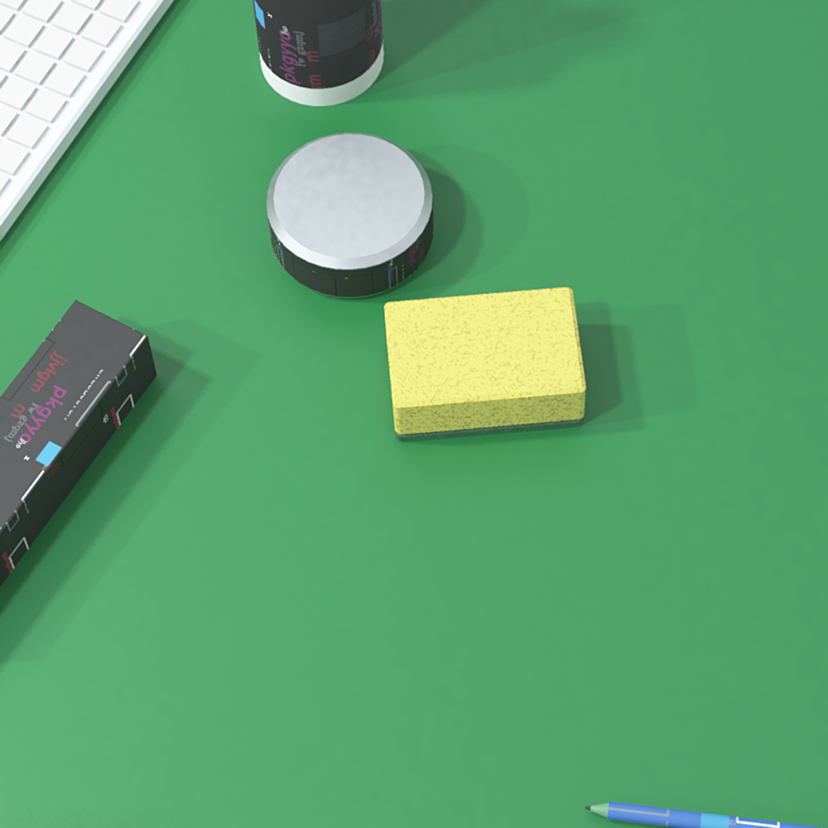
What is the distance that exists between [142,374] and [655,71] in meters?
0.331

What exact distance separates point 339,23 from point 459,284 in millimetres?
148

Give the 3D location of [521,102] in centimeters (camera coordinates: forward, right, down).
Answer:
(129.0, 5.8, -16.8)

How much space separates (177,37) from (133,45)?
27 mm

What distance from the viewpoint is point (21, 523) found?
1142mm

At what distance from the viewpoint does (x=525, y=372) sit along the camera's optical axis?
1.164 m

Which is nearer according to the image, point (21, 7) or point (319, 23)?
point (319, 23)

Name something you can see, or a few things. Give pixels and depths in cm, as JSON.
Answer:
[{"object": "can", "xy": [350, 214], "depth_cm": 121.4}]

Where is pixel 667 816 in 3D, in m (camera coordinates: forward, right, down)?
(1.078, 0.114, 0.181)

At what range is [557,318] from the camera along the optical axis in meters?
1.178

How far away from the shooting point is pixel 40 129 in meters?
1.269

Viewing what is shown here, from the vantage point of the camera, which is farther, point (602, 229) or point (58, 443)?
point (602, 229)

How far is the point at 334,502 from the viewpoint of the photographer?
3.845ft

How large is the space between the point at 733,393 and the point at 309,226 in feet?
0.752

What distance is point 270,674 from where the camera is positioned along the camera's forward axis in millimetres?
1127

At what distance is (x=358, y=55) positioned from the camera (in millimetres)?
1268

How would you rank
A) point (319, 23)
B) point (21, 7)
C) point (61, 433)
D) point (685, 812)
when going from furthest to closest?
point (21, 7), point (319, 23), point (61, 433), point (685, 812)

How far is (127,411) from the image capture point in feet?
3.926
